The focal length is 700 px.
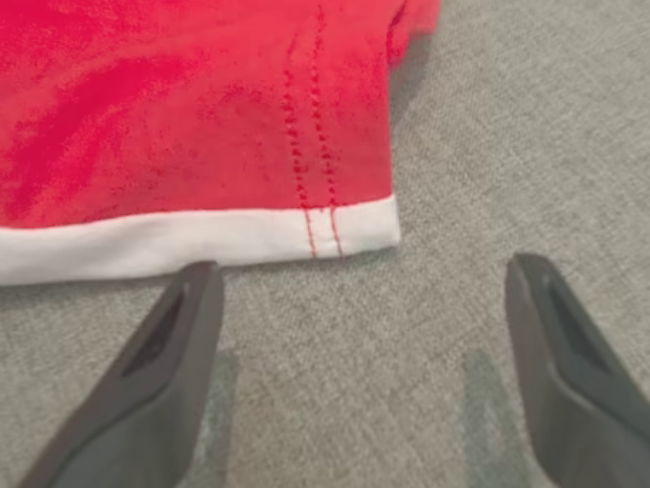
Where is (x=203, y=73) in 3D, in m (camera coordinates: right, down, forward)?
(-0.025, -0.035, 0.144)

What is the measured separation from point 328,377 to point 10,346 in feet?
0.20

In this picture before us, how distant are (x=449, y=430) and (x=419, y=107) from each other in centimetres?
7.3

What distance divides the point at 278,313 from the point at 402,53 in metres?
0.06

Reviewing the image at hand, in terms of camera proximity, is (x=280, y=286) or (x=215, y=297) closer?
(x=215, y=297)

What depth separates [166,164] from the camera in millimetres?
138

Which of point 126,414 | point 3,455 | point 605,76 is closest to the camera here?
point 126,414

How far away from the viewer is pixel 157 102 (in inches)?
5.58

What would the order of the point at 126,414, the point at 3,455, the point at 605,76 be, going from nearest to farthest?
the point at 126,414 < the point at 3,455 < the point at 605,76

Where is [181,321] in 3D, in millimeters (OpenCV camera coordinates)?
(-19, 10, 95)

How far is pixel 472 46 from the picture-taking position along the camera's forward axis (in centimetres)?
16.9

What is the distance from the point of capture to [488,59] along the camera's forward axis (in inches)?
6.59

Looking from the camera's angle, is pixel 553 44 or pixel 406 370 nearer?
pixel 406 370

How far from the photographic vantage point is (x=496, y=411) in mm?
125

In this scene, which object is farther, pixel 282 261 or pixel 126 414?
pixel 282 261

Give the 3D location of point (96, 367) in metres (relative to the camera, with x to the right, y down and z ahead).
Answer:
(-0.043, 0.023, 0.134)

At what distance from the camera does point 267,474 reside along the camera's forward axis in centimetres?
12.2

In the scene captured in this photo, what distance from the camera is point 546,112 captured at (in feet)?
0.52

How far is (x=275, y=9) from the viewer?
6.34 inches

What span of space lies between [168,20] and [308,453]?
0.10 meters

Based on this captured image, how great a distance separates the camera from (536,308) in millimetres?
91

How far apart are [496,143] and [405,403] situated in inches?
2.45

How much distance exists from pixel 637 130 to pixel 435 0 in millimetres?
56
